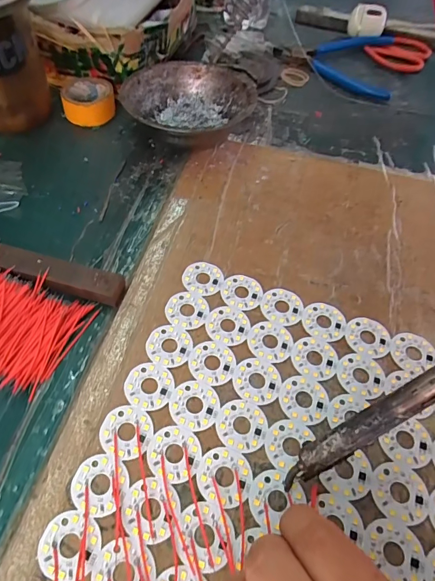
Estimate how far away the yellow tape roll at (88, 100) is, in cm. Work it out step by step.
Edge pixels: (61, 102), (115, 102)
True size ≈ 5.7 cm
Apparent size = 115 − 61 = 54 px
Focal length ≈ 390 px
Depth = focal length × true size ÷ apparent size = 390 × 5.7 ÷ 54 = 41.2 cm
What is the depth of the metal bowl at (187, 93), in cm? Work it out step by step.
Edge pixels: (119, 89), (255, 106)
True size ≈ 13.9 cm
Apparent size = √((255 − 119)² + (106 − 89)²) = 137 px
Depth = focal length × true size ÷ apparent size = 390 × 13.9 ÷ 137 = 39.6 cm
